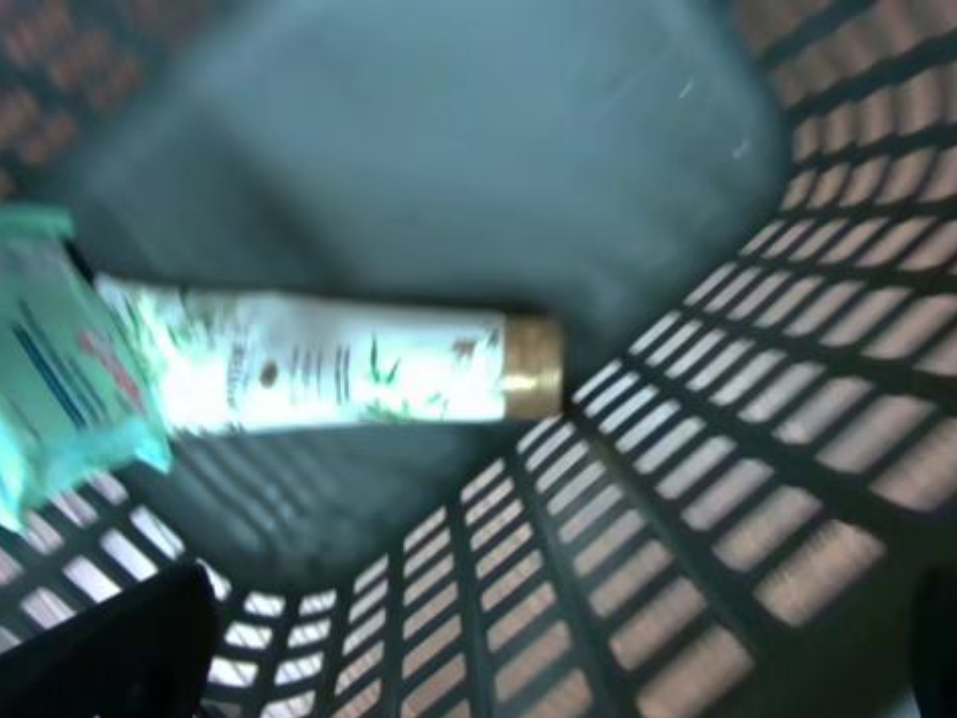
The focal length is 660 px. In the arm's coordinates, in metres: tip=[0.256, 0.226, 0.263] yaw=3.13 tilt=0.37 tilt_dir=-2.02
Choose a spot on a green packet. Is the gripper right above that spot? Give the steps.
Green packet: pixel (13, 343)
Where the gripper would land: (475, 388)
Offset right in the image ~ -0.177 m
Offset up in the image ~ 0.021 m
Image right, in the arm's axes = (cos(yaw), sin(yaw)) = (cos(3.13), sin(3.13)) = (-1.000, 0.012)
Image up, in the arm's axes = (-sin(yaw), cos(yaw)) = (-0.012, -1.000)
Move = offset right * image right + offset up * image up = -0.177 * (-1.000, 0.012) + 0.021 * (-0.012, -1.000) = (0.177, -0.023) m
Target = tip + move = (0.256, 0.226) + (0.177, -0.023) = (0.433, 0.203) m
Length of the move = sqrt(0.177**2 + (-0.023)**2) = 0.178 m
Lined up (within 0.02 m)? 0.178 >= 0.02, so no
